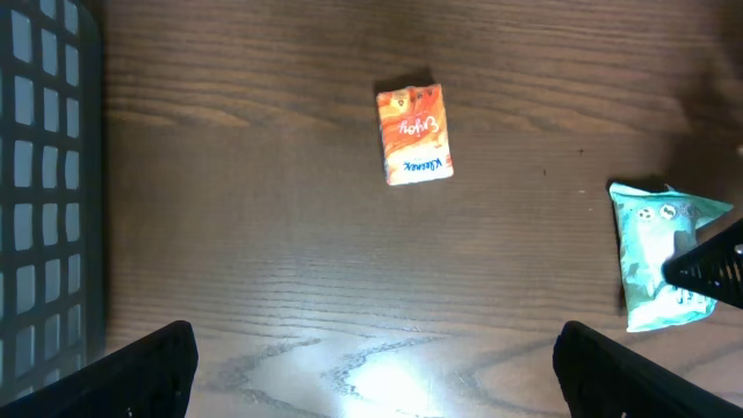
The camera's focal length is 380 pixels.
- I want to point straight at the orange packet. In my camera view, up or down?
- For pointing at the orange packet, the required shift in the wrist image is up.
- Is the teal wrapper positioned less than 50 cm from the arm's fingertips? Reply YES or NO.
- YES
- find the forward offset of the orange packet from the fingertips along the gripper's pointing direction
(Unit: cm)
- The approach-axis offset between the TCP and the orange packet is 22.9 cm.
